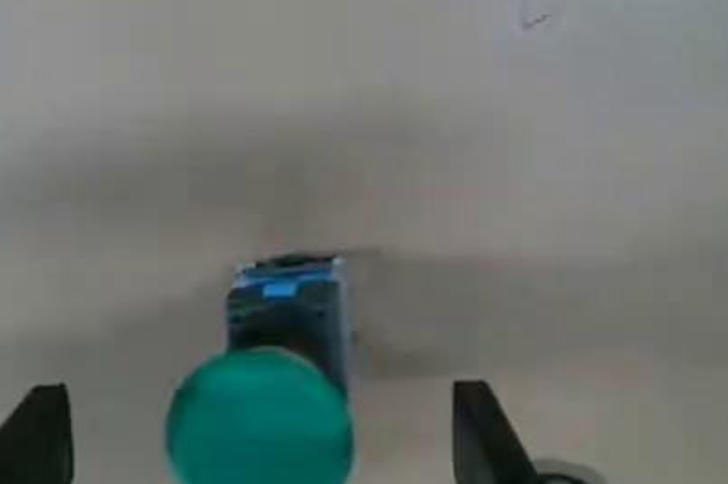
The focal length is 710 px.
What move in the gripper's own frame would carry the fingertips to the green button seen at 259,432? Answer in mm. Answer in JSON. Use signs: + is left and up and forward. -> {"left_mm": 1, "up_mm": 0, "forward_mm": -17}
